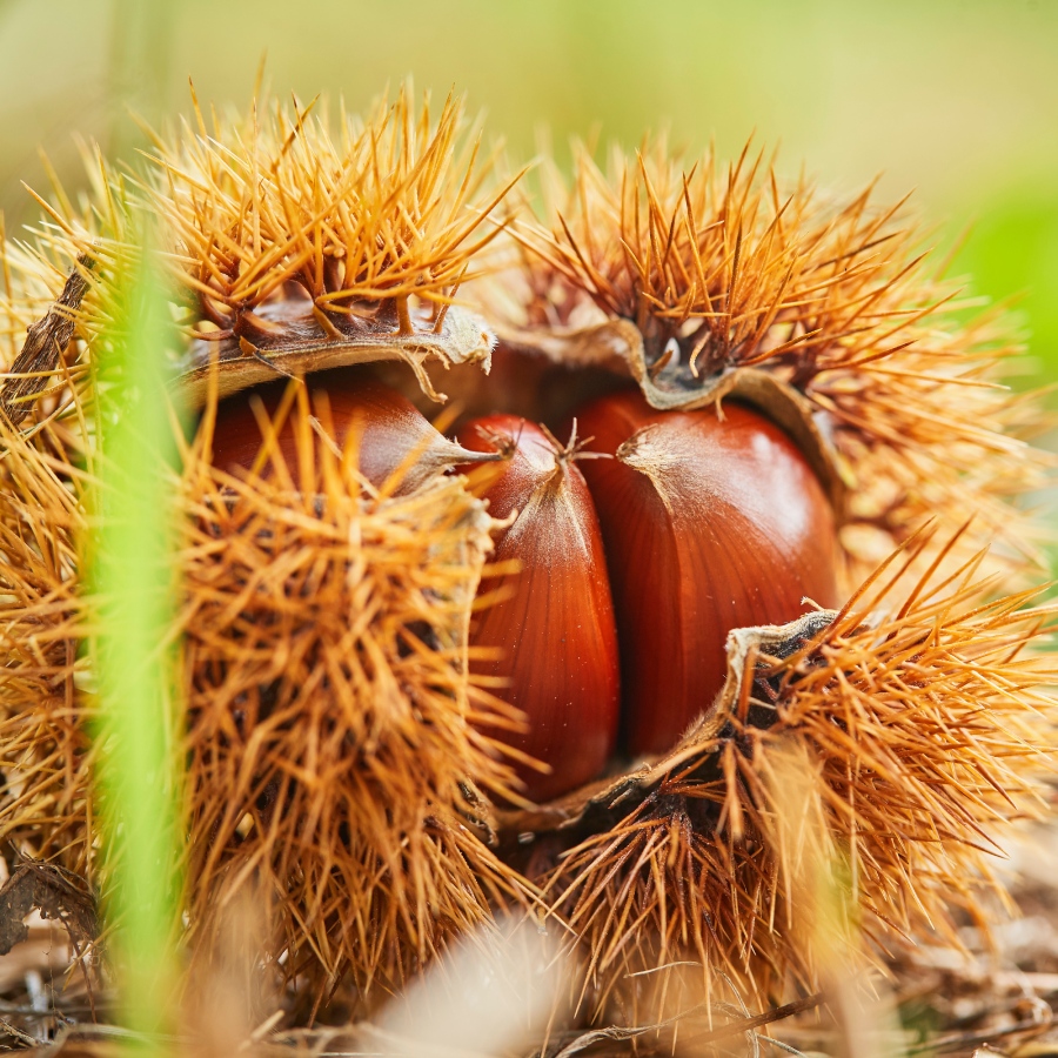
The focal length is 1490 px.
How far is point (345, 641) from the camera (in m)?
0.089
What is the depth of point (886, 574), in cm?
13.0
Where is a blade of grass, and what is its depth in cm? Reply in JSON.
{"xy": [139, 654], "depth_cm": 9.1}
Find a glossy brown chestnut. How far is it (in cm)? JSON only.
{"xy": [550, 609], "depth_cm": 10.6}
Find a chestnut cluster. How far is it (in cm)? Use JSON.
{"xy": [594, 549], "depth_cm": 11.0}
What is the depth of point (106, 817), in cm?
9.8
